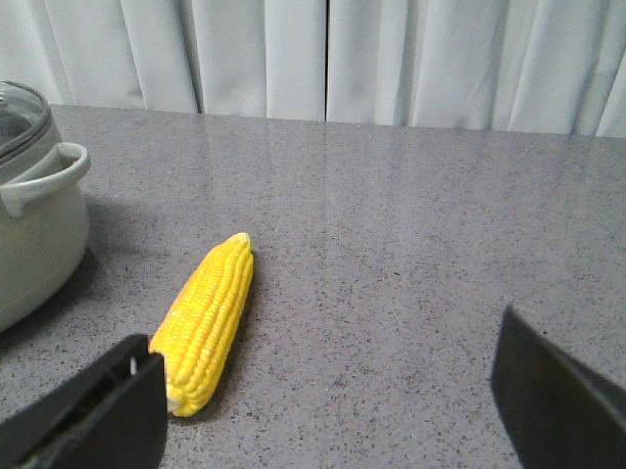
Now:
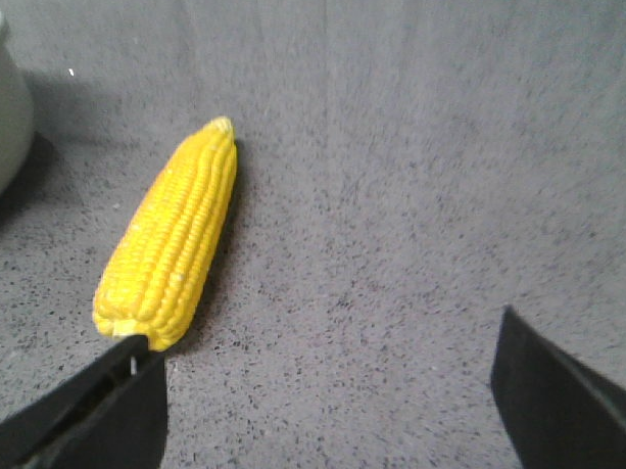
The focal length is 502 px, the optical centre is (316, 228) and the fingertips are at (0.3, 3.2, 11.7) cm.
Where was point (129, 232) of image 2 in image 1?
[168, 317]
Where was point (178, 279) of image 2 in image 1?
[207, 353]
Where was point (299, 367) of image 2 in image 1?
[301, 434]
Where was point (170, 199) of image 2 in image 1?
[202, 291]
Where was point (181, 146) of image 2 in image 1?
[210, 252]
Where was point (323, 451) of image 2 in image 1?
out of view
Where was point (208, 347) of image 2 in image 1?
[226, 417]
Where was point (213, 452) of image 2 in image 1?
out of view
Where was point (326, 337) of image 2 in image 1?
[324, 410]
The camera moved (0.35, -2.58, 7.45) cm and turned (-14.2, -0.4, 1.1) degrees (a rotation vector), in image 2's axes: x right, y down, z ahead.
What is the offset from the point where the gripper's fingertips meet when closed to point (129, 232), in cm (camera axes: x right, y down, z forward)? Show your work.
Same point in image 1: (168, 317)
Lens distortion: small
Without the rotation = (168, 317) rotated by (14.2, 0.4, -1.1) degrees = (174, 194)
Parallax in x = 174 - 129 = 45 px
Pixels from centre = 174 - 316 = -142 px
Depth = (focal length · move right - pixels from centre · move ahead) / parallax = (502 · 0.35 - (-142) · 7.45) / 45 = (175.7 - (-1057.9)) / 45 = 1233.6 / 45 = 27.4 cm
Right of the camera = (x - centre x) · depth / focal length = (129 - 316) · 27.4 / 502 = -10.2 cm
Down from the camera = (y - centre y) · depth / focal length = (232 - 228) · 27.4 / 502 = 0.2 cm
Offset = (right, down, depth) - fingertips = (-10.2, 0.2, 27.4) - (0.3, 3.2, 11.7) = (-10.5, -3.0, 15.7) cm
Between the fingers? no
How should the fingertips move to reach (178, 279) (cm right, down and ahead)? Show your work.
Same point in image 1: (207, 353)
Lens distortion: small
Without the rotation = (207, 353) rotated by (14.2, 0.4, -1.1) degrees = (215, 228)
Parallax in y = 228 - 279 = -51 px
Pixels from centre = 228 - 228 = 0 px
Depth = (focal length · move down - pixels from centre · move ahead) / parallax = (502 · (-2.58) - 0 · 7.45) / (-51) = (-1295.16 - 0) / (-51) = -1295.16 / (-51) = 25.4 cm
Right of the camera = (x - centre x) · depth / focal length = (178 - 316) · 25.4 / 502 = -7.0 cm
Down from the camera = (y - centre y) · depth / focal length = (279 - 228) · 25.4 / 502 = 2.6 cm
Offset = (right, down, depth) - fingertips = (-7.0, 2.6, 25.4) - (0.3, 3.2, 11.7) = (-7.3, -0.6, 13.7) cm
Between the fingers? no
